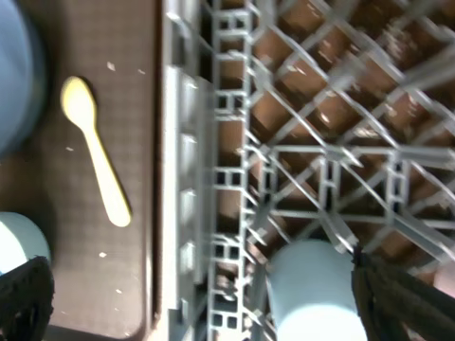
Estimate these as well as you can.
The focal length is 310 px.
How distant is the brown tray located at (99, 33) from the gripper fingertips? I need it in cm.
28.8
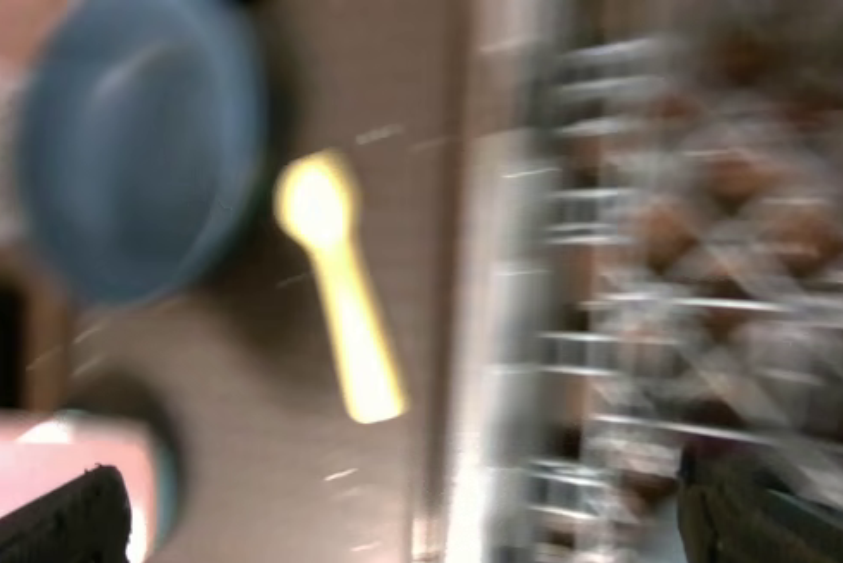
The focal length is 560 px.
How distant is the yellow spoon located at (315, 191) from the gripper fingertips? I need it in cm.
25.7
